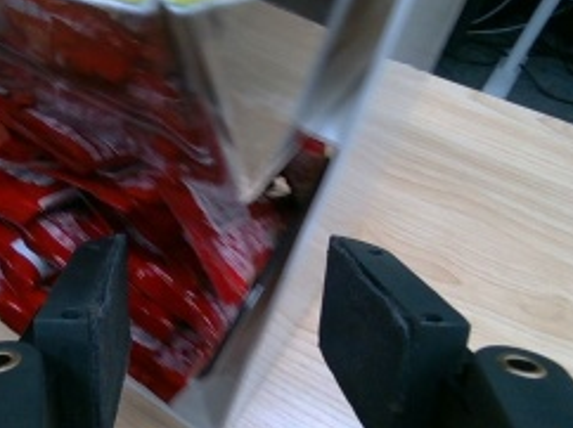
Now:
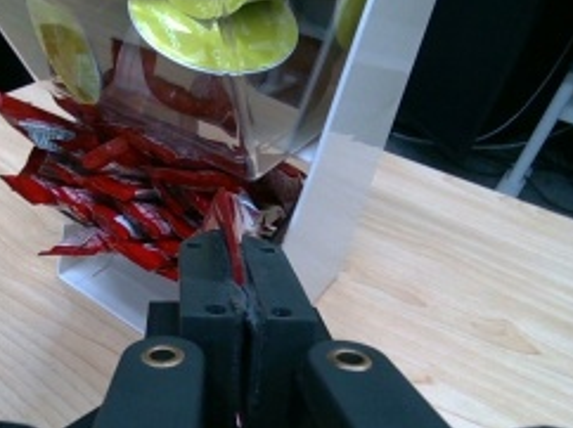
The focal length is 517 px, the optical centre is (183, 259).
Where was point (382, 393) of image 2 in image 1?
on the gripper
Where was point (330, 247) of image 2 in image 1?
[344, 227]
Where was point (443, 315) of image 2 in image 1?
[484, 296]
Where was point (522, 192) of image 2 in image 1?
[517, 83]
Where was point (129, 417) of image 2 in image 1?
on the gripper
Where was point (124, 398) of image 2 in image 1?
on the gripper
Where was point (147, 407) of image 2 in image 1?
on the gripper
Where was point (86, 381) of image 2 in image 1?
out of view
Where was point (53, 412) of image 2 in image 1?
out of view
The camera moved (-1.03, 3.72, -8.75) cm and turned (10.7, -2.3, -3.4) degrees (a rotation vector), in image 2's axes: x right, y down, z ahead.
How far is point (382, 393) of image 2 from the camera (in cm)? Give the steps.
Match in image 1: it moves with the camera, so can't triangulate
Estimated depth: about 6.6 cm
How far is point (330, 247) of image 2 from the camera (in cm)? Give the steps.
Match in image 1: (344, 227)
Lens distortion: small
Corrected for the turn = (344, 227) rotated by (-10.7, 2.3, 3.4) degrees = (367, 335)
Parallax in y = 335 - 247 = 88 px
Pixels from centre = 335 - 259 = 76 px
Depth = (focal length * move down - pixels from centre * move ahead) / parallax = (517 * 3.72 - 76 * (-8.75)) / 88 = (1923.24 - (-665)) / 88 = 2588.24 / 88 = 29.4 cm
